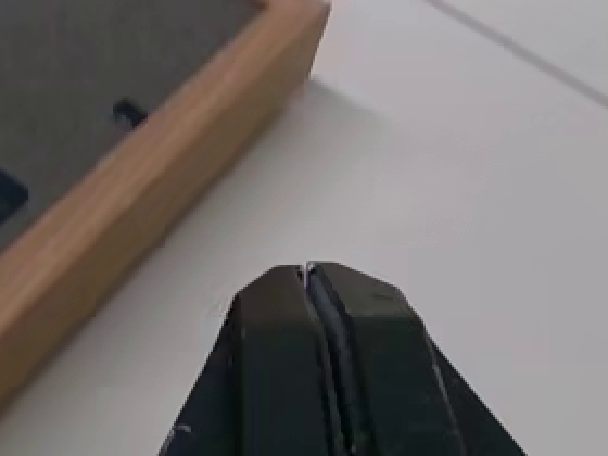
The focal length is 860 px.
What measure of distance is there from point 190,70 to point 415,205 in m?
0.058

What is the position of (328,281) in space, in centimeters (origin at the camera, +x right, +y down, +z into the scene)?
(0.2, 0.5, 8.8)

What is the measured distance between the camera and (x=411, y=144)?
0.656 ft

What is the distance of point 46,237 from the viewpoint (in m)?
0.134

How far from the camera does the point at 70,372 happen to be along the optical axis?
14.7cm

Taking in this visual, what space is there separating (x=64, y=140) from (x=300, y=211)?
5.5 cm

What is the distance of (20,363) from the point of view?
13.6 cm

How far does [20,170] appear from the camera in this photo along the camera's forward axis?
141mm

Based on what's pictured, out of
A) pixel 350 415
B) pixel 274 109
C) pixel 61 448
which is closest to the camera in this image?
pixel 350 415

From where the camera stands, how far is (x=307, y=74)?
0.199 m

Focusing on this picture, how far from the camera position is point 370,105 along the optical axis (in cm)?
20.5

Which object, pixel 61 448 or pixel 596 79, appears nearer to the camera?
pixel 61 448

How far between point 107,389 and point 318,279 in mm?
71

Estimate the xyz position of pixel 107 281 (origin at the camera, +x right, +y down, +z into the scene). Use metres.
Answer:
(-0.036, 0.010, 0.154)

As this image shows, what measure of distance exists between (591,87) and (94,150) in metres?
0.137

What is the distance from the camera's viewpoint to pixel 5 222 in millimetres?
134

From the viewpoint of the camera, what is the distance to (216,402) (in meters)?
0.072

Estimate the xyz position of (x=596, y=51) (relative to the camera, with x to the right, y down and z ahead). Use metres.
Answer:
(0.078, -0.048, 0.236)

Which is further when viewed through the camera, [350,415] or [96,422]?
[96,422]

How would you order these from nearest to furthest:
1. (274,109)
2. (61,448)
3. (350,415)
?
1. (350,415)
2. (61,448)
3. (274,109)

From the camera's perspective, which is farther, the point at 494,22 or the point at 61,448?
the point at 494,22

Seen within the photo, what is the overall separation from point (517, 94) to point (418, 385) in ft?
0.526
